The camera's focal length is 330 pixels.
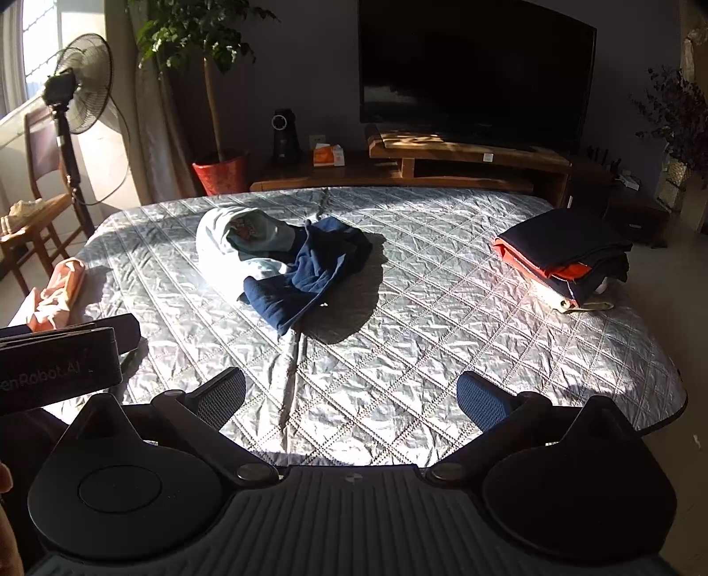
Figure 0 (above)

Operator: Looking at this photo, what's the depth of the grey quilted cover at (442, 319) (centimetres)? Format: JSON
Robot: {"result_cm": 45.2}
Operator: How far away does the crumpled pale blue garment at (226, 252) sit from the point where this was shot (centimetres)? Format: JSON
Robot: {"result_cm": 47.1}
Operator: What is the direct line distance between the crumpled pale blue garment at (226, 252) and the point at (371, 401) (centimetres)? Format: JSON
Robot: {"result_cm": 30.3}
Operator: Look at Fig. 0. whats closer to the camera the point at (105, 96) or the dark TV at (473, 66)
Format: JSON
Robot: {"result": "point at (105, 96)"}
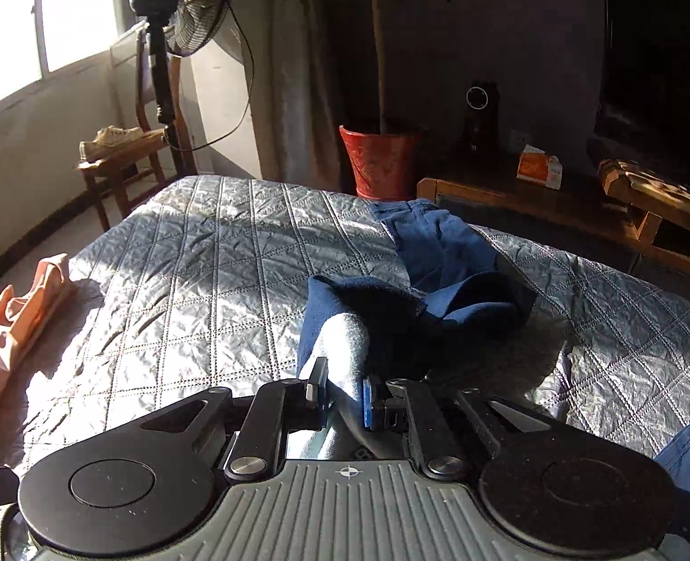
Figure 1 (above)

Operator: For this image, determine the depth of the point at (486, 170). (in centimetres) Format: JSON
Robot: {"result_cm": 80.2}
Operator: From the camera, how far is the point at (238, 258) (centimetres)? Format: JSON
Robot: {"result_cm": 31.7}
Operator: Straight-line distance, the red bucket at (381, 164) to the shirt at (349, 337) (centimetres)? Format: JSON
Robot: {"result_cm": 78.2}
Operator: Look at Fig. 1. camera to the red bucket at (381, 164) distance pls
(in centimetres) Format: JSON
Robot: {"result_cm": 83.4}
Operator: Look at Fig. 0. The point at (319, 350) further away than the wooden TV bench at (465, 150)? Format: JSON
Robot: {"result": false}
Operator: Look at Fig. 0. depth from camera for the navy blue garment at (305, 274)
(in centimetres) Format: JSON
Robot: {"result_cm": 48.3}
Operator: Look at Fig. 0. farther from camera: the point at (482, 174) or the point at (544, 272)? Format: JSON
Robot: {"result": "point at (482, 174)"}
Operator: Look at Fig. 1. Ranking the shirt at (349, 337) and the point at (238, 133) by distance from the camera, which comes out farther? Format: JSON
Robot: {"result": "point at (238, 133)"}
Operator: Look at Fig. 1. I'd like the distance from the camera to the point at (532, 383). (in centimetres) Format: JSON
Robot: {"result_cm": 20.8}
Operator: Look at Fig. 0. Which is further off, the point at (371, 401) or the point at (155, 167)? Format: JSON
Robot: {"result": "point at (155, 167)"}
